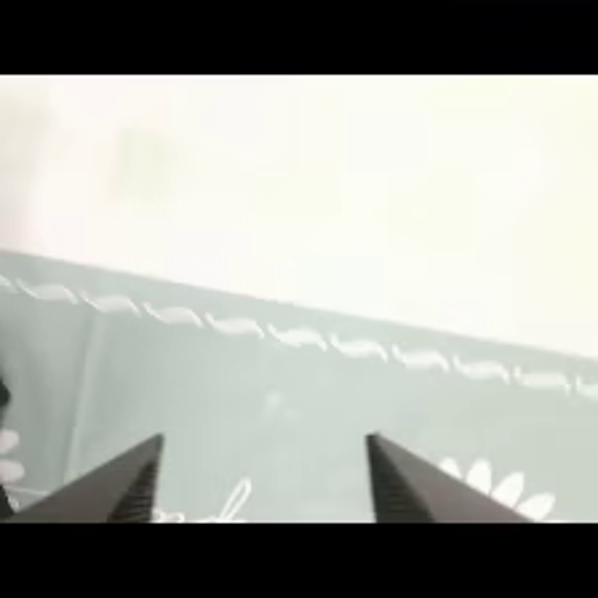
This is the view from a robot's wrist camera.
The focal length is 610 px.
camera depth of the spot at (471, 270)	0.347 m.
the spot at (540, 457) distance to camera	0.357 m.
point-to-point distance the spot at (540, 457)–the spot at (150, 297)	0.244 m.
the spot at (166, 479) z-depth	0.356 m.
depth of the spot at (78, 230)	0.343 m.
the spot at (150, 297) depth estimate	0.347 m.
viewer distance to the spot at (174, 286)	0.347 m.
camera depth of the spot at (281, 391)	0.352 m.
